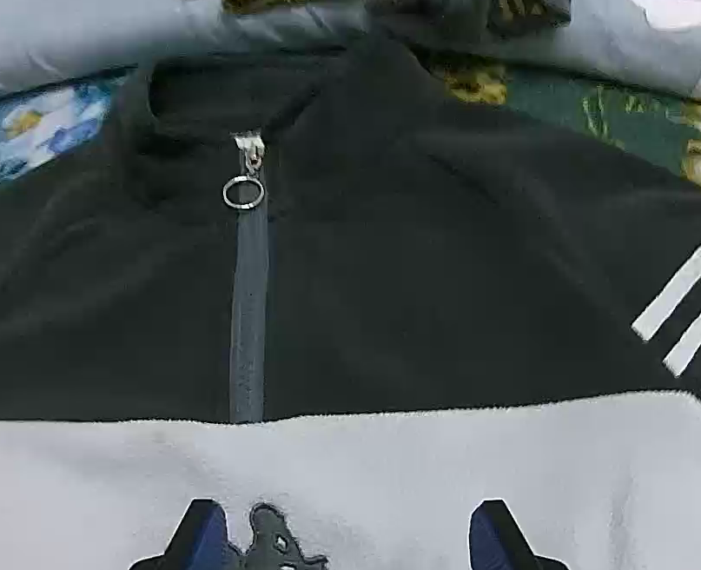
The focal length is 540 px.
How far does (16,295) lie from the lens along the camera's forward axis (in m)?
0.228

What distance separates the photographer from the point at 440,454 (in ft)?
0.577

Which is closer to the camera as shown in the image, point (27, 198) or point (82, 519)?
point (82, 519)

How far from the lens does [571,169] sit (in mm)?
231

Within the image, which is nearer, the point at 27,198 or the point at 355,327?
the point at 355,327

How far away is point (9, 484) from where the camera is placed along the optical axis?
18.0cm

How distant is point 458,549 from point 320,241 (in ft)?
0.442

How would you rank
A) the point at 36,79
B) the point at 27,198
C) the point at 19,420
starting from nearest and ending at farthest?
the point at 19,420, the point at 27,198, the point at 36,79

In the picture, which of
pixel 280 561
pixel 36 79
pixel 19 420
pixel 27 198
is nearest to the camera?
pixel 280 561

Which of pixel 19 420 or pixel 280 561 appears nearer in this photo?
pixel 280 561

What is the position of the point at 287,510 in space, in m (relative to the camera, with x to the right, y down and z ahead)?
(-0.022, 0.078, 0.173)

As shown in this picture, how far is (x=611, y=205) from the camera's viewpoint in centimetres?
22.1

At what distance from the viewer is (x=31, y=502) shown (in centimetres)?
17.7

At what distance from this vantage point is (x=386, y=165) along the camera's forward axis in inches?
9.39

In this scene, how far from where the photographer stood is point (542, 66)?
0.947 feet

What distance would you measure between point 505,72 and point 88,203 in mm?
243

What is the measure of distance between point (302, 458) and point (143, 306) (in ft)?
0.322

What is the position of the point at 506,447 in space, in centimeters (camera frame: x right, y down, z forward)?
(5.5, 5.5, 17.2)

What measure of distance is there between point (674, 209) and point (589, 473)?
0.132 m

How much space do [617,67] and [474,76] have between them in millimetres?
88

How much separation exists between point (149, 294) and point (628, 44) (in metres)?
0.296

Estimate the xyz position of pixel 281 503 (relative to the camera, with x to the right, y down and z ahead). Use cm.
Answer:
(-2.4, 7.6, 17.4)

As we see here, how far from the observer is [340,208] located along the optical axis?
0.233m
